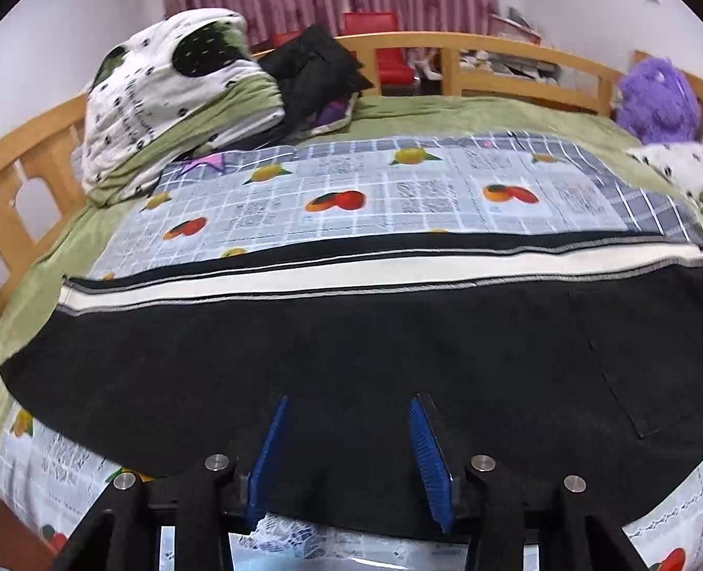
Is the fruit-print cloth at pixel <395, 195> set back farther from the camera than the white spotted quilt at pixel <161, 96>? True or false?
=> false
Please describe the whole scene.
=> A dark garment with a pale stripe is spread over a fruit-patterned cloth on a bed with a wooden frame and a green covering. A bundled spotted quilt and a black item lie at the back left, and a fluffy purple item is at the right. Behind the bed are a red chair and a patterned curtain.
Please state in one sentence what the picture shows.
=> The picture shows a black garment with a white stripe laid flat on a fruit-print cloth, with a two-jawed gripper in the foreground.
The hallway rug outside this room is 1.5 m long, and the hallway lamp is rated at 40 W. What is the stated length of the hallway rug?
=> The hallway rug is 1.5 m long.
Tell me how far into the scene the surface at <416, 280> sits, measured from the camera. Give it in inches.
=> about 11.1 inches
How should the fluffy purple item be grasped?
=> Gently, by its soft body.
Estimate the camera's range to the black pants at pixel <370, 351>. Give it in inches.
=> about 9.3 inches
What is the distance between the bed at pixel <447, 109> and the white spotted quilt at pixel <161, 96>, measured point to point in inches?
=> about 29.4 inches
